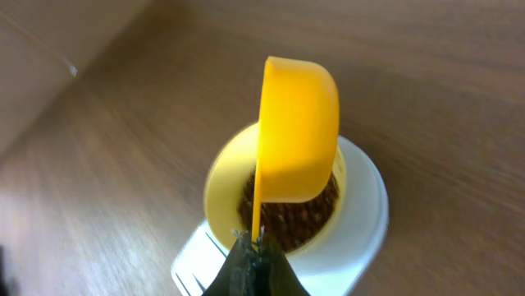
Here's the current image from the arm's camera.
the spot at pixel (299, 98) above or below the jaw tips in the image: above
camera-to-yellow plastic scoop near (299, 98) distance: 4 inches
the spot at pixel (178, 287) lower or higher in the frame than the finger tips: lower
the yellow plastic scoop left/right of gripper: right
